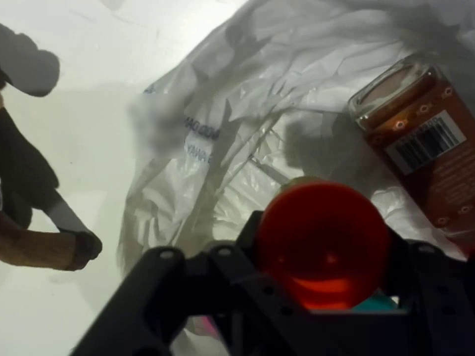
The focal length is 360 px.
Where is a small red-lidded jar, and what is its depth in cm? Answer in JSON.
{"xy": [322, 237], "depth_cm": 13.9}
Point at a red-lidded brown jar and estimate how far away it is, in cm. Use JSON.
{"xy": [446, 163], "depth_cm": 16.5}
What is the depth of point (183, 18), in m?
0.205
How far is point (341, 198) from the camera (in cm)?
13.8
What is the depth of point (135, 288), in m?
0.103
